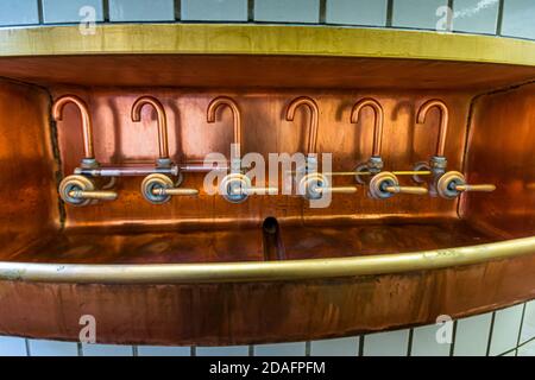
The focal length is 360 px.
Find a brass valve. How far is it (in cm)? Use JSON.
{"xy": [163, 189], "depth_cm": 98.3}
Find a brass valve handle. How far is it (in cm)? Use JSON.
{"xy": [82, 191], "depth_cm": 96.6}
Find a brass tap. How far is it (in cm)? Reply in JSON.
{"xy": [161, 179], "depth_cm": 98.9}
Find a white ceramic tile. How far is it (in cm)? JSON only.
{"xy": [163, 350], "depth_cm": 104.9}
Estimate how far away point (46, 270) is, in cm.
66.0
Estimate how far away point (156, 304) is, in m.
0.67
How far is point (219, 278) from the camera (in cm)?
66.4
